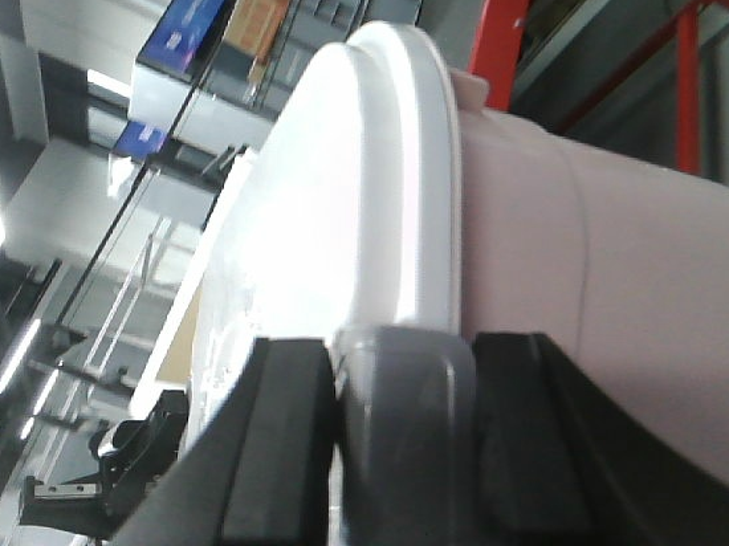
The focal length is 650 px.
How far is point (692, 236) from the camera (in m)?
0.17
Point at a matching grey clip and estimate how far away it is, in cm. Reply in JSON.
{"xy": [406, 407], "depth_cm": 10.0}
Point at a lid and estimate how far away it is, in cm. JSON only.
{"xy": [355, 175], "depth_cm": 14.0}
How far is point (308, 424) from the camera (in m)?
0.09
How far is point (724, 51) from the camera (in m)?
1.52
